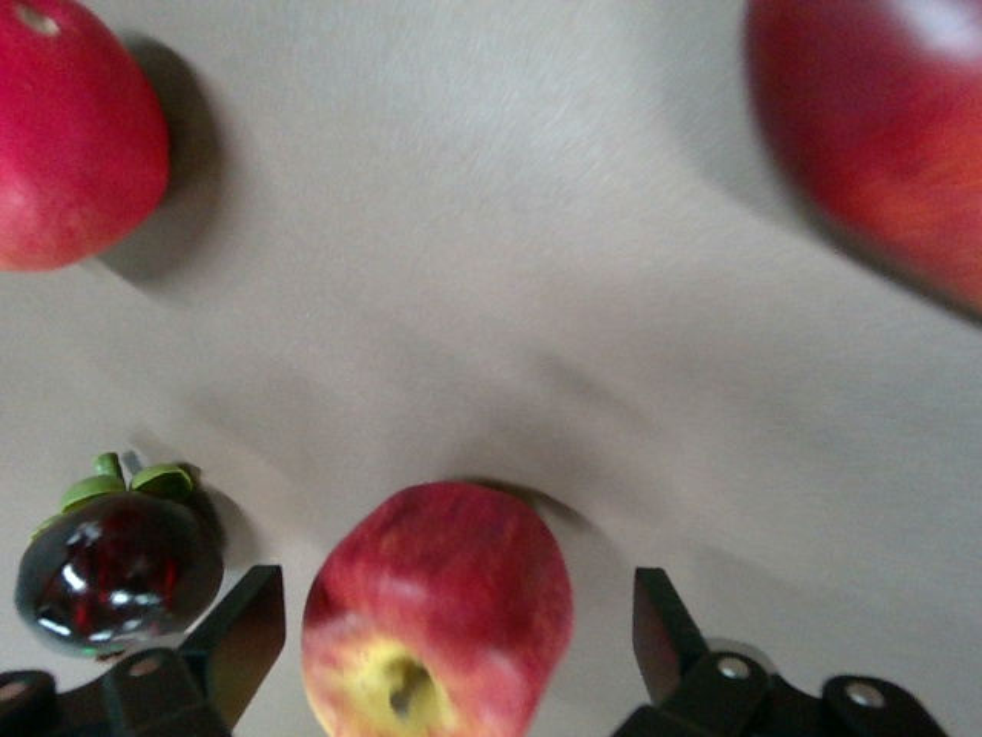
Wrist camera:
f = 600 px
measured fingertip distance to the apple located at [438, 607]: 3.4 cm
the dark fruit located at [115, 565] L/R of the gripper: left
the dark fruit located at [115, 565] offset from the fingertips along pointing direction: 2.2 cm
